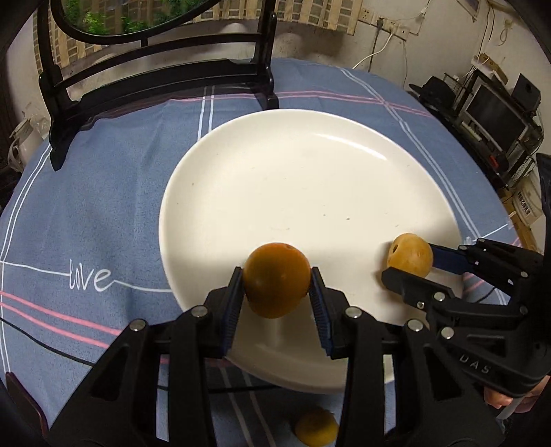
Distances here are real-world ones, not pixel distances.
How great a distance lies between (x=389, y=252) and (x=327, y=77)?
37.5 centimetres

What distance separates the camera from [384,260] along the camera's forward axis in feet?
0.509

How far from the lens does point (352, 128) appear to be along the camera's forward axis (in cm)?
21.5

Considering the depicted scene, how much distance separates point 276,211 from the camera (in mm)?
169

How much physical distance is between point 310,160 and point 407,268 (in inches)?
5.36

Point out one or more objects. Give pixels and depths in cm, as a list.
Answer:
- white plate [310, 193]: 18.5 cm

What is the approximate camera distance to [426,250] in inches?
4.76

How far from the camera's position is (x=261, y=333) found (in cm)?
11.3

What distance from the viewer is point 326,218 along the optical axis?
0.565ft

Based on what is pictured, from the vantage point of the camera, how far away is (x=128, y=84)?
207 mm

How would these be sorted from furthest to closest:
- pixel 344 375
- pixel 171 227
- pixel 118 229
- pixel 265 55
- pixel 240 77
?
pixel 240 77 → pixel 265 55 → pixel 118 229 → pixel 171 227 → pixel 344 375

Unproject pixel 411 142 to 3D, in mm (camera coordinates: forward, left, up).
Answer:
(264, -211, 118)

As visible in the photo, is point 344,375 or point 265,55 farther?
point 265,55

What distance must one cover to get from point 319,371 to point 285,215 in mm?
117

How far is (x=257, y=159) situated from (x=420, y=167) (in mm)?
179

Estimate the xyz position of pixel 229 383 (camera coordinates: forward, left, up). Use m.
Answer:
(0.100, 0.029, -0.104)

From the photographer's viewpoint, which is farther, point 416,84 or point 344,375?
point 416,84

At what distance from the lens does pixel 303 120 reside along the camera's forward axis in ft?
0.695
